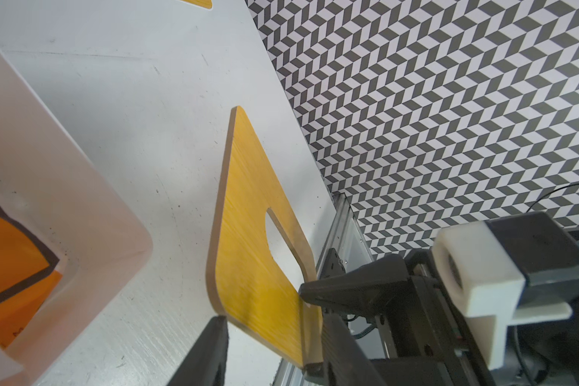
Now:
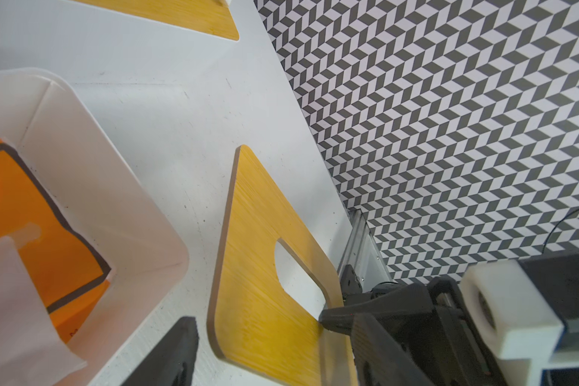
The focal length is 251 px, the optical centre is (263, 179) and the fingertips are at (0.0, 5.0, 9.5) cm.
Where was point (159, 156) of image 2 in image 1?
[125, 137]
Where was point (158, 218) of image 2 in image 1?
[114, 202]
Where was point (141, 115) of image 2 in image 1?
[103, 91]
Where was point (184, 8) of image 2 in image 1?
out of view
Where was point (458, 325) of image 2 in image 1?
[433, 293]
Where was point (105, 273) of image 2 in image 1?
[52, 264]
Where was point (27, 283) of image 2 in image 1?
out of view
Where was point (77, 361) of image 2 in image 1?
[13, 366]
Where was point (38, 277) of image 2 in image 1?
out of view
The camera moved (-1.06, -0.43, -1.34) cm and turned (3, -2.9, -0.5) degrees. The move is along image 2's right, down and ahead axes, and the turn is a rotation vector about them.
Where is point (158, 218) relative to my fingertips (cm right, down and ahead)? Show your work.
Match in image 1: (114, 202)
Lens distortion: small
With the camera's turn undone = (114, 202) rotated by (-3, 2.9, 0.5) degrees = (130, 213)
Parallax in x = 130 - 158 = -28 px
Pixels from centre = 130 - 263 = -133 px
Depth = (focal length · move right - pixels from centre · move ahead) / parallax = (251 · (-1.06) - (-133) · (-1.34)) / (-28) = (-266.06 - 178.22) / (-28) = -444.28 / (-28) = 15.9 cm
Right of the camera ≈ -6.8 cm
Down from the camera ≈ 2.3 cm
From the fingertips = (right, down, depth) - fingertips = (-6.8, 2.3, 15.9) - (0.0, 5.0, 9.5) = (-6.8, -2.7, 6.4) cm
Would the fingertips close on that exact spot? no
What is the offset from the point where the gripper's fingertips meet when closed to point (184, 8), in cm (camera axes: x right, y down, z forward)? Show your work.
Match in image 1: out of view, so can't triangulate
Depth ≈ 22.2 cm
Right of the camera ≈ -7.0 cm
Down from the camera ≈ -14.3 cm
From the fingertips = (right, down, depth) - fingertips = (-7.0, -14.3, 22.2) - (0.0, 5.0, 9.5) = (-7.0, -19.3, 12.7) cm
Would the fingertips close on that exact spot? no
